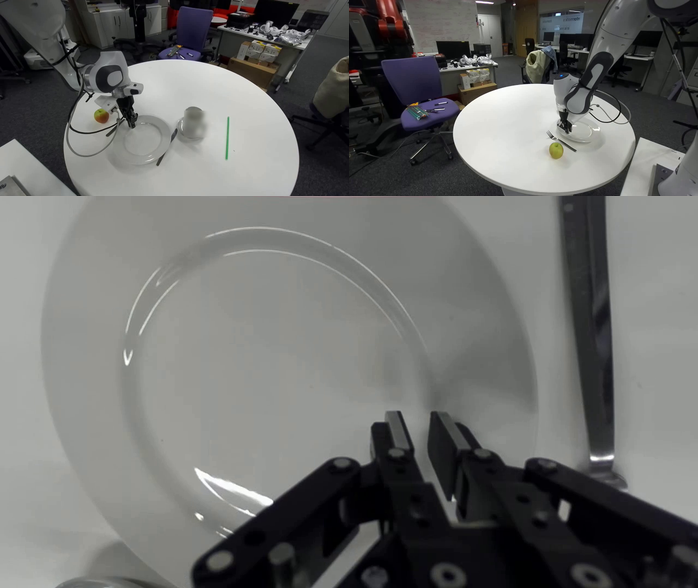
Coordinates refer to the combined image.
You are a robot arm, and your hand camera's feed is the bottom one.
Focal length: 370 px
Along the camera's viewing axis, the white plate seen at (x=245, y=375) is 20.6 cm out.
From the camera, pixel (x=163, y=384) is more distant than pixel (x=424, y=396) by 3.4 cm.
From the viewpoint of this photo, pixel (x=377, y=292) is 17.7 cm away.
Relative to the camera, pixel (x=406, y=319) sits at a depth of 17.7 cm.
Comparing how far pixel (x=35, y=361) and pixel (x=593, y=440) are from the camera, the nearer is pixel (x=593, y=440).
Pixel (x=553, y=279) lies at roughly 16.3 cm from the camera.
